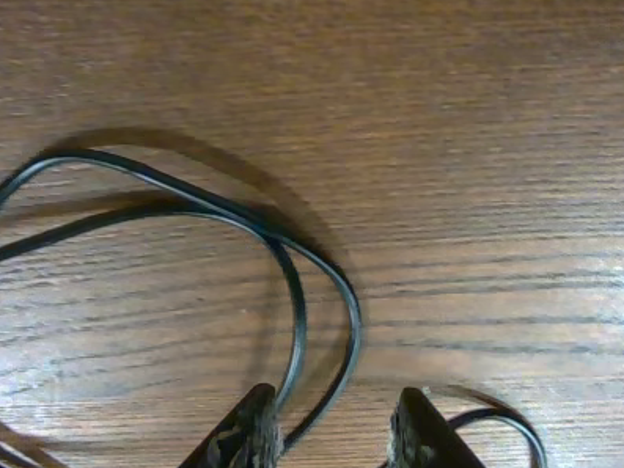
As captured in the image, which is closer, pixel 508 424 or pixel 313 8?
pixel 313 8

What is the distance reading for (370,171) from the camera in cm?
12.8

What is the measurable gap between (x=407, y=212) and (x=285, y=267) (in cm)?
3.5

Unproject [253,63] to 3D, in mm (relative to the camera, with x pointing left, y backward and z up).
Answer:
(13, -120, 40)

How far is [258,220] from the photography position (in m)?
0.13

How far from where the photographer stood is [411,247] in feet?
0.44

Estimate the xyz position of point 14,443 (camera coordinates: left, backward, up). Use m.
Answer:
(0.088, -0.158, -0.063)

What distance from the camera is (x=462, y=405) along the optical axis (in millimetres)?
152

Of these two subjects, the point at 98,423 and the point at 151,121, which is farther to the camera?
the point at 98,423

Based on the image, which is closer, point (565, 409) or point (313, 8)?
point (313, 8)

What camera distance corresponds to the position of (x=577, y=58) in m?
0.12

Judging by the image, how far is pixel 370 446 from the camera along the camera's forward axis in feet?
0.52

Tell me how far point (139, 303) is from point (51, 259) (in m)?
0.03

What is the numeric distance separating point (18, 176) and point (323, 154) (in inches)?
2.93

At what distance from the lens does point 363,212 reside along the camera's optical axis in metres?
0.13

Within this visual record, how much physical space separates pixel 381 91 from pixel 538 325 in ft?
0.26

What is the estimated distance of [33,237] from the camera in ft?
0.45

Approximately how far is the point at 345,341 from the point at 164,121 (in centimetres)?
7.6

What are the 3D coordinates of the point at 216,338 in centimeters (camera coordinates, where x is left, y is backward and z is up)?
(2.6, -14.5, -2.9)

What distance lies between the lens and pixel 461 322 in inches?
5.61
